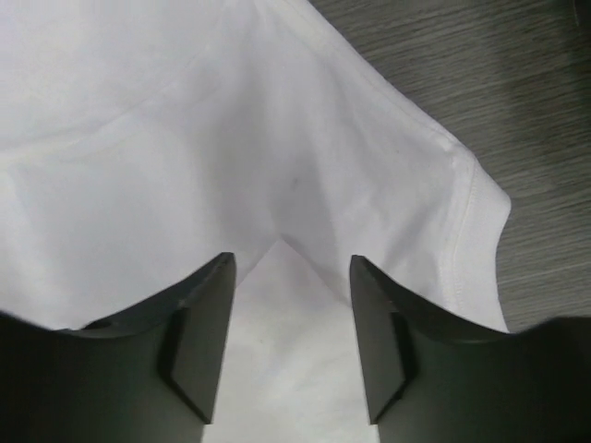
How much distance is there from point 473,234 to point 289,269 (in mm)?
94

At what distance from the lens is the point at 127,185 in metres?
0.188

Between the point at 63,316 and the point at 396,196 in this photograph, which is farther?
the point at 63,316

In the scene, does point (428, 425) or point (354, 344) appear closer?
point (428, 425)

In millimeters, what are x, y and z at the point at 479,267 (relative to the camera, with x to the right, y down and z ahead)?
(92, 23, 182)

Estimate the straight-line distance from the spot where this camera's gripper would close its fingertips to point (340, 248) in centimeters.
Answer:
4.4

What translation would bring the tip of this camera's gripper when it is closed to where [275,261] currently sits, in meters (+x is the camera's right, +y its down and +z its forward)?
(-0.008, 0.003, 0.039)

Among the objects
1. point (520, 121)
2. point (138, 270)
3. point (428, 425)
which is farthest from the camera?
point (138, 270)

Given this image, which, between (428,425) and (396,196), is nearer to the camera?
(428,425)

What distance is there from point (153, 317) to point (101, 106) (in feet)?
0.483

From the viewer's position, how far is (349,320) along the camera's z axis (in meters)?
0.190

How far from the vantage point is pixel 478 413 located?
0.053m

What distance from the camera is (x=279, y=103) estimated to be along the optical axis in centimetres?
17.8

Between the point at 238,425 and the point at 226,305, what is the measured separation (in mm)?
106

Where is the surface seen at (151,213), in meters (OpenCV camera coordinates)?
(-0.076, -0.004, 0.190)

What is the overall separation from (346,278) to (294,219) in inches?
1.61

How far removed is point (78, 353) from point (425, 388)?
2.22 inches

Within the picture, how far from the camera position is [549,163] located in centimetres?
17.3

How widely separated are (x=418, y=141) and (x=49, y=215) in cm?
19.7

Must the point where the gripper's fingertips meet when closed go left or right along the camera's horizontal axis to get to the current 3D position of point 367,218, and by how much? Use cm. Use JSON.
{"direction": "right", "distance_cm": 3.8}

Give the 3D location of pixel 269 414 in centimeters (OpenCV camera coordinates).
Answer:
(-1.5, 10.8, 20.1)

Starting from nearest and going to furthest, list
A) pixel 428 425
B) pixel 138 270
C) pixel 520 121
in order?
pixel 428 425
pixel 520 121
pixel 138 270

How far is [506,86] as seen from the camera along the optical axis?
0.557 feet

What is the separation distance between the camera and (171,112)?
18.2cm

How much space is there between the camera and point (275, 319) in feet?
0.634

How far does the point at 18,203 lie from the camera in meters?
0.194

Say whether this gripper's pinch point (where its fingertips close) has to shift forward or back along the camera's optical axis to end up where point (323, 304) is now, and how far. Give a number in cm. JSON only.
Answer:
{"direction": "forward", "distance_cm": 4.1}
